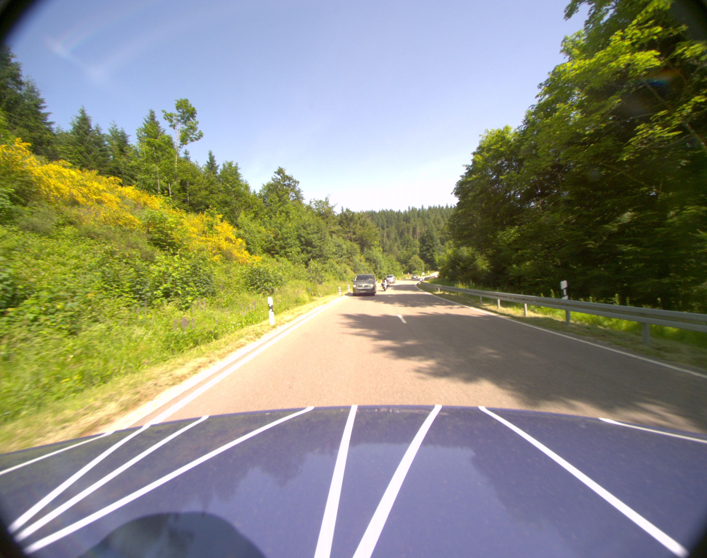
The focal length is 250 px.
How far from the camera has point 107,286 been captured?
875cm

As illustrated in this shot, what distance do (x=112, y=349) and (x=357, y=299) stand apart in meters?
14.3

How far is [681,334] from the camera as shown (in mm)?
4531

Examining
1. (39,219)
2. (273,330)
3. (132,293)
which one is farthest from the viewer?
(39,219)

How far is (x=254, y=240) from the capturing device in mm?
28905

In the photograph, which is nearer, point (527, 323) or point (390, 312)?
point (527, 323)

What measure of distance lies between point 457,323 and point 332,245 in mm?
42182

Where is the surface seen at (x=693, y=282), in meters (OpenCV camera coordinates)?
(13.92, 0.03, 10.20)

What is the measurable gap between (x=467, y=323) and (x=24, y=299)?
12497 mm

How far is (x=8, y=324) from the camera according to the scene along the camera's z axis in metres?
5.15

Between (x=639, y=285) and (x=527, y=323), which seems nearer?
(x=527, y=323)

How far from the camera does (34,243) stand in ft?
32.9

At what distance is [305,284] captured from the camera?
24.1 meters

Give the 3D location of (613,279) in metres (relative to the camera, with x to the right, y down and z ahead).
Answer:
(10.79, -0.08, 10.36)

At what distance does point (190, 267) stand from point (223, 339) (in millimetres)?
5779

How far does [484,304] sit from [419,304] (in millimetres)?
3986

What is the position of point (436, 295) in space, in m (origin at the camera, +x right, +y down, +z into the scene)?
(7.00, 1.16, 21.27)

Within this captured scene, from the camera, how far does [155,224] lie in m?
15.6

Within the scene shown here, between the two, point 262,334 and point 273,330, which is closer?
point 262,334

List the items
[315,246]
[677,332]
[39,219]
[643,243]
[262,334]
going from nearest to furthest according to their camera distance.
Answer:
[677,332], [262,334], [643,243], [39,219], [315,246]

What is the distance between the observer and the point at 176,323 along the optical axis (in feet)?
25.3

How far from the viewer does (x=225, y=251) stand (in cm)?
2131

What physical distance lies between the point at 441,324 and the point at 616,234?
902cm
